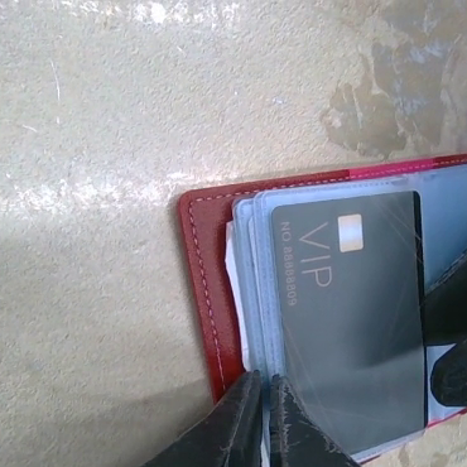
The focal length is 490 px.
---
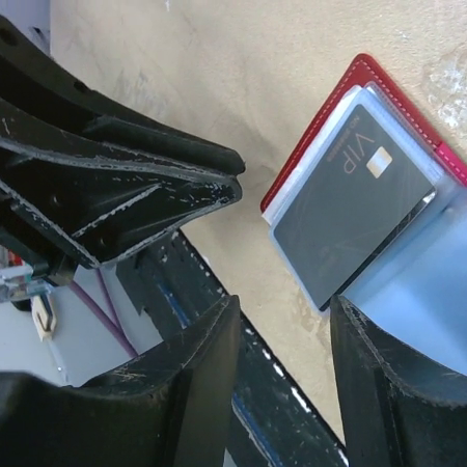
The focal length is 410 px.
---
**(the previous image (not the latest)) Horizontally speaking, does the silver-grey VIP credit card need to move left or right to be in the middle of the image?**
left

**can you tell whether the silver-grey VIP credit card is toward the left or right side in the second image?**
right

